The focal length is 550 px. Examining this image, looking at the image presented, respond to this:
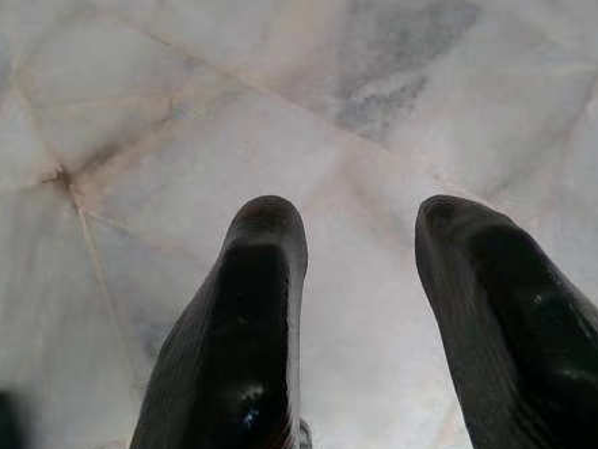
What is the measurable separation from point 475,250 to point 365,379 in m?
0.617

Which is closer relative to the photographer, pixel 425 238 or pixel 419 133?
pixel 425 238

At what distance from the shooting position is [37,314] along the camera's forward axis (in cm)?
66.2

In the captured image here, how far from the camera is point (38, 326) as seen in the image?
2.165 feet

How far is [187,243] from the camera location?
67.9cm

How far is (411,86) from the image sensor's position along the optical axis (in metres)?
0.716

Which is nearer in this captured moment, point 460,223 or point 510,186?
point 460,223

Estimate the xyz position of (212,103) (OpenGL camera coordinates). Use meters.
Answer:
(-0.113, 0.157, -0.706)

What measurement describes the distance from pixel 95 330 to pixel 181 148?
24.2 cm

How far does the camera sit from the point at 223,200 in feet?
2.258

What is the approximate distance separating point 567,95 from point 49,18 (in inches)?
28.42

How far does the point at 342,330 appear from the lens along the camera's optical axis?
2.199 ft

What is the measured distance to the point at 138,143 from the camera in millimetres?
695

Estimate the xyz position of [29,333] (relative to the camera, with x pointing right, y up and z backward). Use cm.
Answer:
(-31.8, -12.7, -65.9)

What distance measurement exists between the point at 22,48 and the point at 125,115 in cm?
18.3

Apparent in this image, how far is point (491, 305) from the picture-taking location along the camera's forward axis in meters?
0.067

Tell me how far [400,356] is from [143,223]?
352 millimetres

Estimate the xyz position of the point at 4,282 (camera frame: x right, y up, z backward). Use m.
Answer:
(-0.354, -0.069, -0.667)

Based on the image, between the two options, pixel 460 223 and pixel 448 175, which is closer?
pixel 460 223

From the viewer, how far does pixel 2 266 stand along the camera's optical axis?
669 mm

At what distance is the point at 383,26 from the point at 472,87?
0.147 meters
